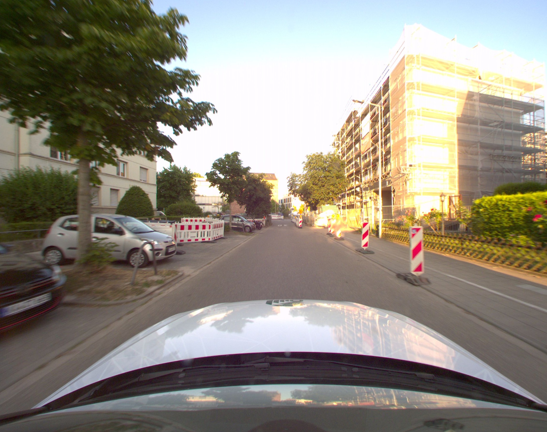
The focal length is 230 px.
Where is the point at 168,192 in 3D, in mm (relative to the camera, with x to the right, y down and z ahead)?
(-18863, -4300, 42090)

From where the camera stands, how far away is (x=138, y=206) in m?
18.3

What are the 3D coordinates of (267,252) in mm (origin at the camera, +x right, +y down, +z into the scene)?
(-246, 1495, 9503)

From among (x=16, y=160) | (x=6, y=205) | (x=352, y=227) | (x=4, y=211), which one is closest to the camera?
(x=6, y=205)

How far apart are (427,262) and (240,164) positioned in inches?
591

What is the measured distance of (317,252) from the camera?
9310 mm

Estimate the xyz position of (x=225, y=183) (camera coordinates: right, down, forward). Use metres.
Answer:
(-3.69, -2.45, 17.75)

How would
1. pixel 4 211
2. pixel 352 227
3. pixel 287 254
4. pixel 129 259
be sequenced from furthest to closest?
pixel 352 227 → pixel 4 211 → pixel 287 254 → pixel 129 259

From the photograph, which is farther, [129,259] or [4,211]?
[4,211]

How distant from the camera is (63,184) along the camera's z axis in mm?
11518

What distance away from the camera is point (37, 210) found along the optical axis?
36.6ft

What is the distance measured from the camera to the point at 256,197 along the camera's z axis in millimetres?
32883

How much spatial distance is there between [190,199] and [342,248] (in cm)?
3987

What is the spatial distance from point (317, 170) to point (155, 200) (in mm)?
22275

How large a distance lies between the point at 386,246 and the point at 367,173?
1936 cm

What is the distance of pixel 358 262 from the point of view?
738 cm

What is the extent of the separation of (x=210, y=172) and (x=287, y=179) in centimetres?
1817

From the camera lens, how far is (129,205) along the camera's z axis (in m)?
18.0

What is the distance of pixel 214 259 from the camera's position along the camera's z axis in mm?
8476

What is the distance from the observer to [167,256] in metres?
7.43

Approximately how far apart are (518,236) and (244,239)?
12717mm

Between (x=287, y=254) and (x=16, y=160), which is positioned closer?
(x=287, y=254)

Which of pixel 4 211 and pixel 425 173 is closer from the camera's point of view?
pixel 4 211
